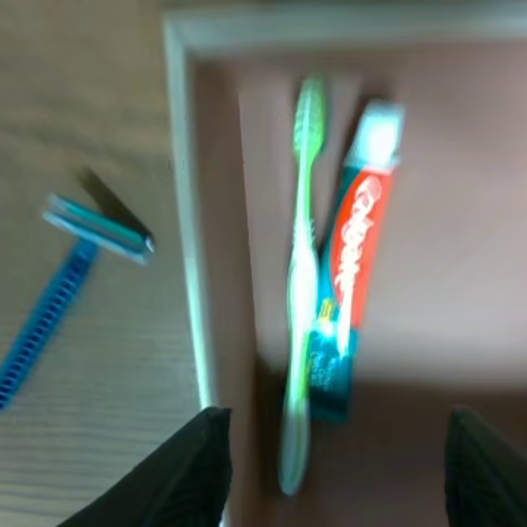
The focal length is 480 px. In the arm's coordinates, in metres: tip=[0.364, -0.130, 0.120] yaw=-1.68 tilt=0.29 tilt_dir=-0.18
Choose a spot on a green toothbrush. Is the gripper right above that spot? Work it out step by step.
Green toothbrush: pixel (312, 107)
Going straight down, the gripper lands at: (318, 301)
Offset right in the image ≈ -0.003 m
Offset up in the image ≈ 0.081 m
Image right, in the arm's axes = (cos(yaw), sin(yaw)) = (cos(-1.68), sin(-1.68)) = (-0.109, -0.994)
Image up, in the arm's axes = (-sin(yaw), cos(yaw)) = (0.994, -0.109)
Move = offset right × image right + offset up × image up = -0.003 × (-0.109, -0.994) + 0.081 × (0.994, -0.109) = (0.081, -0.006) m
Target = tip + move = (0.364, -0.130) + (0.081, -0.006) = (0.445, -0.136) m
Length of the move = √(0.081² + (-0.006)²) = 0.081 m
Lined up (within 0.02 m)? 0.081 ≥ 0.02, so no
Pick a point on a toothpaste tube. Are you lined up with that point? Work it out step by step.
Toothpaste tube: pixel (347, 255)
Going straight down, the gripper lands at: (318, 301)
Offset right in the image ≈ 0.012 m
Offset up in the image ≈ 0.020 m
Image right, in the arm's axes = (cos(yaw), sin(yaw)) = (cos(-1.68), sin(-1.68)) = (-0.109, -0.994)
Image up, in the arm's axes = (-sin(yaw), cos(yaw)) = (0.994, -0.109)
Move = offset right × image right + offset up × image up = 0.012 × (-0.109, -0.994) + 0.020 × (0.994, -0.109) = (0.019, -0.014) m
Target = tip + move = (0.364, -0.130) + (0.019, -0.014) = (0.383, -0.144) m
Length of the move = √(0.019² + (-0.014)²) = 0.024 m
Lined up (within 0.02 m)? 0.024 ≥ 0.02, so no
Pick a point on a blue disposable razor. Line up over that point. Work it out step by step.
Blue disposable razor: pixel (100, 233)
Going straight down, the gripper lands at: (318, 301)
Offset right in the image ≈ -0.097 m
Offset up in the image ≈ 0.028 m
Image right, in the arm's axes = (cos(yaw), sin(yaw)) = (cos(-1.68), sin(-1.68)) = (-0.109, -0.994)
Image up, in the arm's axes = (-sin(yaw), cos(yaw)) = (0.994, -0.109)
Move = offset right × image right + offset up × image up = -0.097 × (-0.109, -0.994) + 0.028 × (0.994, -0.109) = (0.038, 0.093) m
Target = tip + move = (0.364, -0.130) + (0.038, 0.093) = (0.402, -0.037) m
Length of the move = √(0.038² + 0.093²) = 0.100 m
Lined up before the move (within 0.02 m)? 0.100 ≥ 0.02, so no
